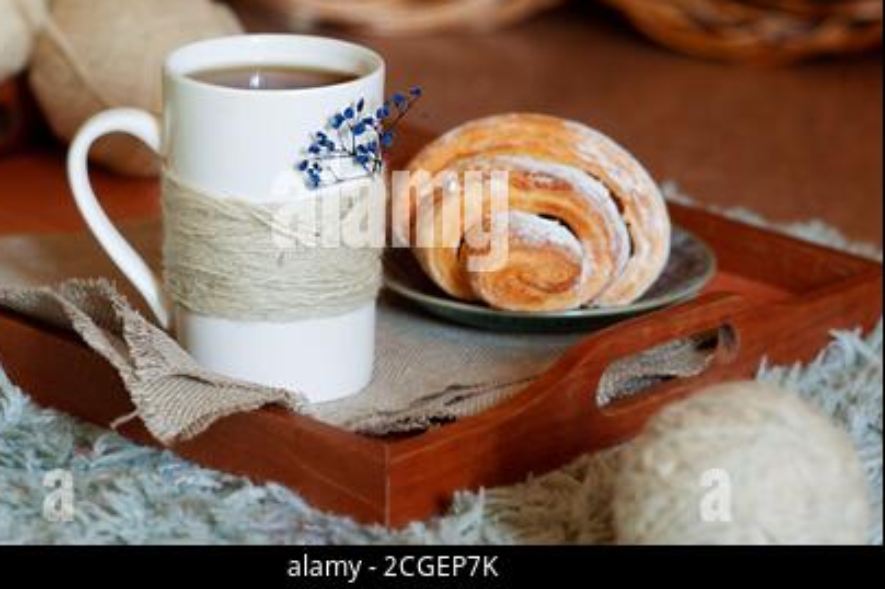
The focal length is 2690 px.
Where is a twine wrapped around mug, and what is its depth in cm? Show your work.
Location: (272, 252)
Opposite edges: (163, 250), (380, 255)
Size in the image = √((380 − 163)² + (255 − 250)²) = 217 px
Real size ≈ 7.9 cm
Distance = focal length × real size / size in the image = 2690 × 7.9 / 217 = 97.9 cm
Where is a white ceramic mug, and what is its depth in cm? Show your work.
Location: (257, 176)
Opposite edges: (222, 40), (274, 386)
Size in the image = √((274 − 222)² + (386 − 40)²) = 350 px
Real size ≈ 12.8 cm
Distance = focal length × real size / size in the image = 2690 × 12.8 / 350 = 98.4 cm
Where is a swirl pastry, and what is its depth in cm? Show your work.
Location: (533, 215)
Opposite edges: (393, 193), (669, 237)
Size in the image = √((669 − 393)² + (237 − 193)²) = 279 px
Real size ≈ 10.9 cm
Distance = focal length × real size / size in the image = 2690 × 10.9 / 279 = 105.1 cm
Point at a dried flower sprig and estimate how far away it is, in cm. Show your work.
Location: (355, 141)
Opposite edges: (305, 178), (421, 90)
Size in the image = √((421 − 305)² + (178 − 90)²) = 146 px
Real size ≈ 5.3 cm
Distance = focal length × real size / size in the image = 2690 × 5.3 / 146 = 97.7 cm
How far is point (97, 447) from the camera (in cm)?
98.2
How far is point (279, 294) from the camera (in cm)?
98.1
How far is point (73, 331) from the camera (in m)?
1.021
